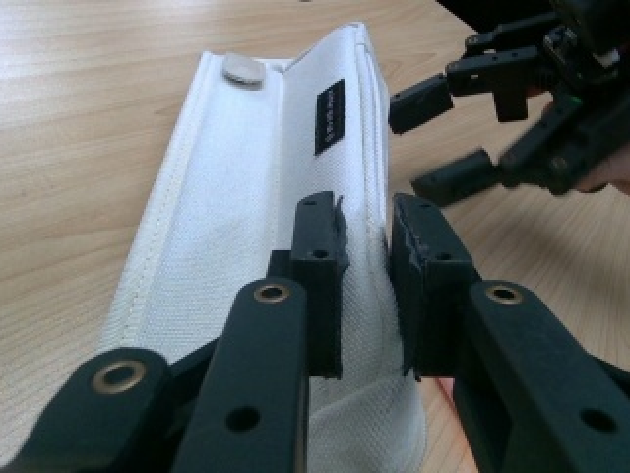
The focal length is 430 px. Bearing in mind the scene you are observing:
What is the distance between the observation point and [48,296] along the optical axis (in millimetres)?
166

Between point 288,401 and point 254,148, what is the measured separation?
192 millimetres

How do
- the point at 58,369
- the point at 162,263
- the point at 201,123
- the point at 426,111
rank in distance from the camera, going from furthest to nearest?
the point at 426,111
the point at 201,123
the point at 162,263
the point at 58,369

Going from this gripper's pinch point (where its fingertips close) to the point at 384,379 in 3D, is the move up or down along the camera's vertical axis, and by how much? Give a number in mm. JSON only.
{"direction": "down", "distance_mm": 32}

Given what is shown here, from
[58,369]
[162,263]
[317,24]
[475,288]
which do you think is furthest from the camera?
[317,24]

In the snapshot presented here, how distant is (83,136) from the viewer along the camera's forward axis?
0.716 feet

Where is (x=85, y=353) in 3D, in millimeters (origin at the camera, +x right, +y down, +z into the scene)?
(-83, 42, 158)

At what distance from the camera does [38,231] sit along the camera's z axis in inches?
7.09

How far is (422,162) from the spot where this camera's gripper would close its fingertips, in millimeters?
217

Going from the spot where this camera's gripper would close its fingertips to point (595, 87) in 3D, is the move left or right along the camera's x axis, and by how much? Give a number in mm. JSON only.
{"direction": "right", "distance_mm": 116}

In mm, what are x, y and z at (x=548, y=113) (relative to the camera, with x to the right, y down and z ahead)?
(111, -59, 197)

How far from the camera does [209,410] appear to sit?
52mm

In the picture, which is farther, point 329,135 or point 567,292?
point 567,292

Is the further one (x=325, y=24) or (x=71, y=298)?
(x=325, y=24)

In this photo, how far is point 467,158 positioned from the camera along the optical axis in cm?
21.0

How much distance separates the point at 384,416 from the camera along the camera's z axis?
0.10 m

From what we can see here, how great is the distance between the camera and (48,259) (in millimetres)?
175

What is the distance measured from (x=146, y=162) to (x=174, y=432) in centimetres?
18.4

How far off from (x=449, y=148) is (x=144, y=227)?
243mm

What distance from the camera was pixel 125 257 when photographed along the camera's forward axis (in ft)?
0.61

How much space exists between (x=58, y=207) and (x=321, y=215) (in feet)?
0.47

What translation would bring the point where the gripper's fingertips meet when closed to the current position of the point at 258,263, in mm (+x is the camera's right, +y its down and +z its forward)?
(-40, 10, 79)

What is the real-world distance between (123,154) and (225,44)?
142 mm

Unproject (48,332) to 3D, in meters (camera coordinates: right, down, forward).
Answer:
(-0.096, 0.034, 0.158)

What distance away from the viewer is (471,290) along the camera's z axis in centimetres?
7.6

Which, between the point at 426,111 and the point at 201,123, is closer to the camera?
the point at 201,123

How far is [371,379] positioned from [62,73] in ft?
0.79
